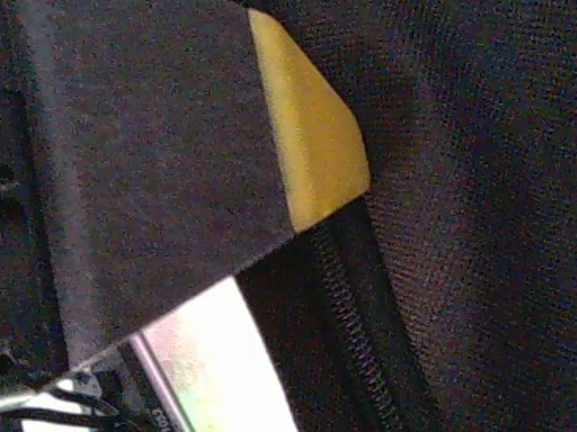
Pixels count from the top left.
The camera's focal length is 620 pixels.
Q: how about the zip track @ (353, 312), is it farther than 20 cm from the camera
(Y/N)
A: N
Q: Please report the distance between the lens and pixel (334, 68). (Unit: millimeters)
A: I'd say 135 mm.
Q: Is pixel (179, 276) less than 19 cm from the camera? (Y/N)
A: Y
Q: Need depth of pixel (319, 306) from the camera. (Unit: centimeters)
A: The camera is 12.8 cm from pixel (319, 306).
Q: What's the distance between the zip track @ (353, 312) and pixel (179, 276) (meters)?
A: It's about 0.049 m.
